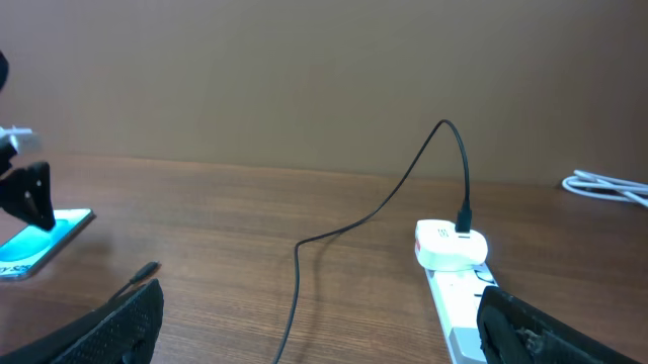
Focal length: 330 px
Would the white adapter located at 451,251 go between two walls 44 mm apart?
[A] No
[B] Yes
A
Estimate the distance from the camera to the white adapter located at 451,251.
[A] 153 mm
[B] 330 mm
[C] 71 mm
B
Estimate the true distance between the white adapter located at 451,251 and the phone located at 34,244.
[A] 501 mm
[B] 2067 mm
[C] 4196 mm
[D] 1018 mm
A
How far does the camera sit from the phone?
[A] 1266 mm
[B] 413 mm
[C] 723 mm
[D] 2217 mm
B
